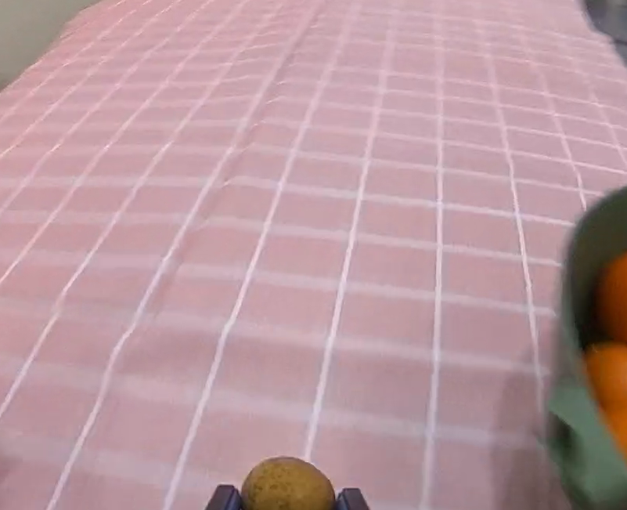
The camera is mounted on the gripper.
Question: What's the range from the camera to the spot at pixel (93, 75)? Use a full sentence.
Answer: Looking through the camera, the spot at pixel (93, 75) is about 52.8 centimetres away.

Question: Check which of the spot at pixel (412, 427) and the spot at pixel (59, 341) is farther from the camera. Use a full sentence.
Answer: As for the spot at pixel (412, 427) and the spot at pixel (59, 341), the farther away is the spot at pixel (59, 341).

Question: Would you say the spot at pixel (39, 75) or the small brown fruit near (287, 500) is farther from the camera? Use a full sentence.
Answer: When the spot at pixel (39, 75) and the small brown fruit near (287, 500) are compared by camera distance, the farther is the spot at pixel (39, 75).

